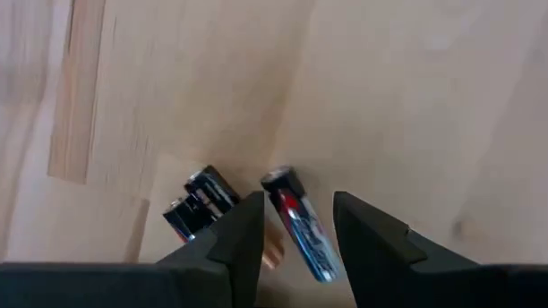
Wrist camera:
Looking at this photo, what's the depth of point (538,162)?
126 mm
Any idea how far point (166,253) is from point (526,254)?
168 mm
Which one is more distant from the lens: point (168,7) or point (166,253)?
point (166,253)
